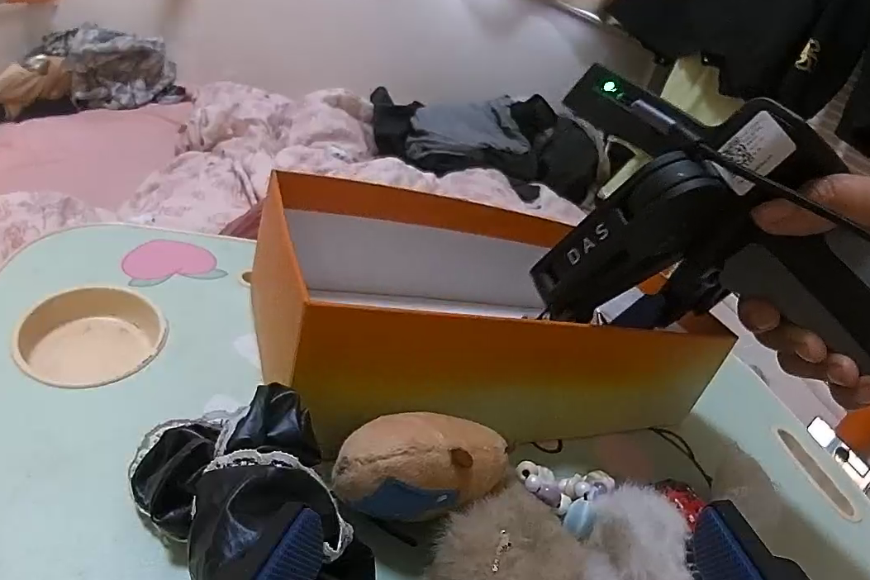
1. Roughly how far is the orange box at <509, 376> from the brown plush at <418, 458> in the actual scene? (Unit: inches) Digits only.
2.3
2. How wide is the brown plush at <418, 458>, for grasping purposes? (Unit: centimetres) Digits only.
3.1
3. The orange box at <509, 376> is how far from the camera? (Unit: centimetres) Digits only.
17.8
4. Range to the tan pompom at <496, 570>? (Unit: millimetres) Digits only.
125
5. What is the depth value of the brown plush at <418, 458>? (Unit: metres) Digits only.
0.128
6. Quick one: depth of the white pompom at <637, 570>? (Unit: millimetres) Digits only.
144
